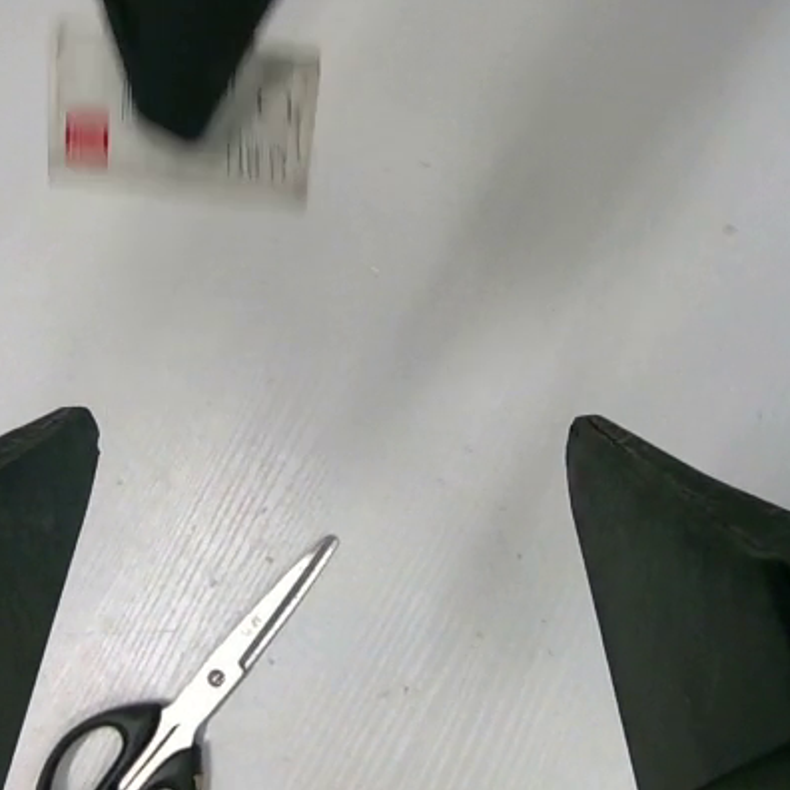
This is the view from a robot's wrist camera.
Input: The scissors @ x=160, y=757 is to the right of the end effector, true? Write 1 for yes and 0 for no.
Output: 0
Input: Report the depth value at the scissors @ x=160, y=757.
Output: 12.0 in
